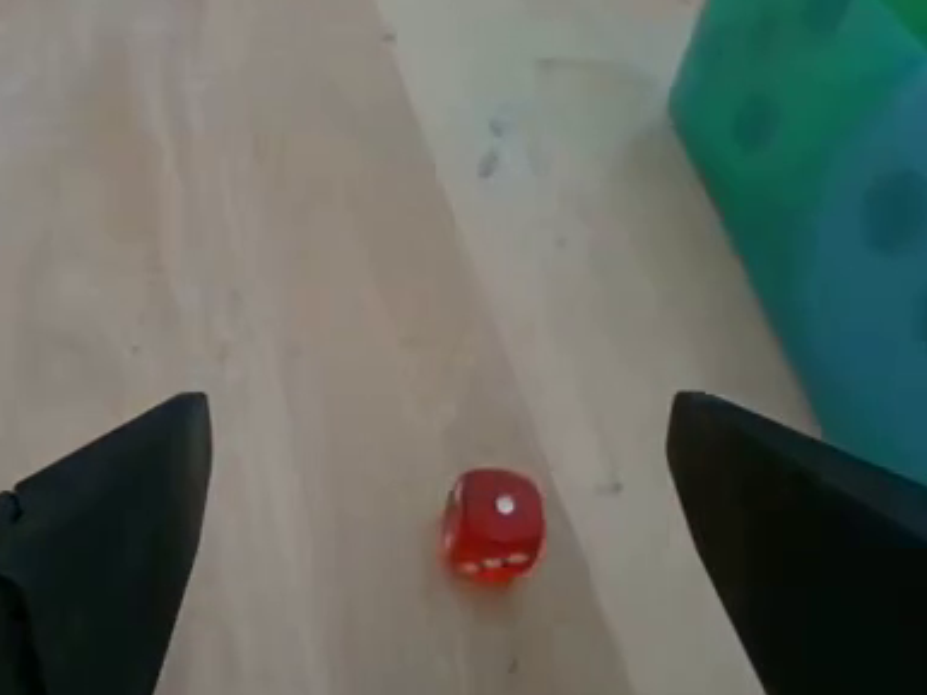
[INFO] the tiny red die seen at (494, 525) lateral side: right
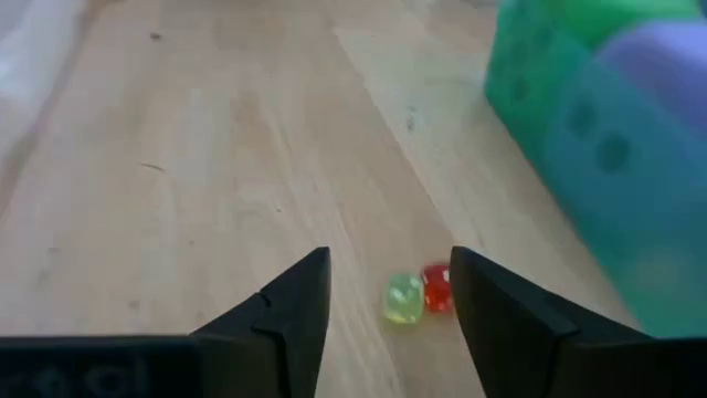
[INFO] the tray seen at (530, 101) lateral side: right
